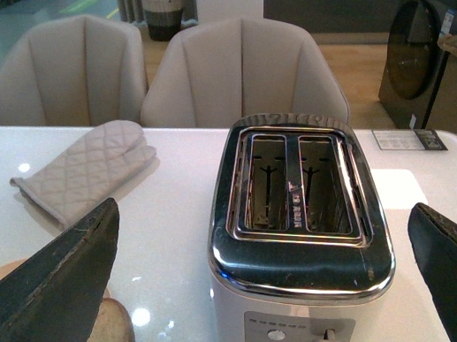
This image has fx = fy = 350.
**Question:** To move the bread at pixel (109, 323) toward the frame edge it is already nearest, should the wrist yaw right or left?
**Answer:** right

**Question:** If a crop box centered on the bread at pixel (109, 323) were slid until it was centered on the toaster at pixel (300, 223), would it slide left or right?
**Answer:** right

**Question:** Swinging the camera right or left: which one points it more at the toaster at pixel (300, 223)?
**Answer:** right

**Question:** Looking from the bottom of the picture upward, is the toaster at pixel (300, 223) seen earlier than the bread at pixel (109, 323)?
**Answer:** no

